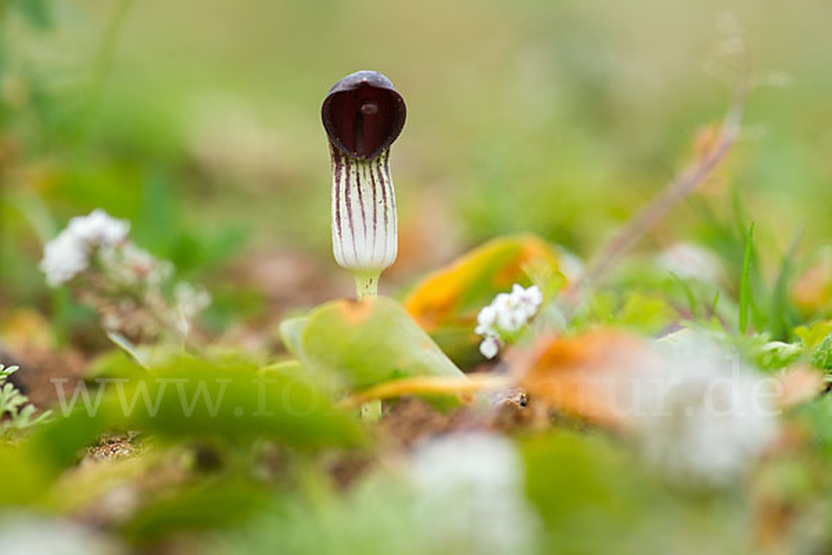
Q1. Which sits in front relative to the camera, the orange dried leaf at column 476, row 279 or the striped spathe tube? Reply in plain English.
A1. It looks like the striped spathe tube is nearer.

Q2. To grasp the white flower cluster at column 121, row 278, what opening width is needed? (in inches) Reply in plain English.
A2. My estimate is 0.6 inches.

Q3. How much does the striped spathe tube measure along its longest side? (in inches) Reply in plain English.
A3. Probably 1.5 inches.

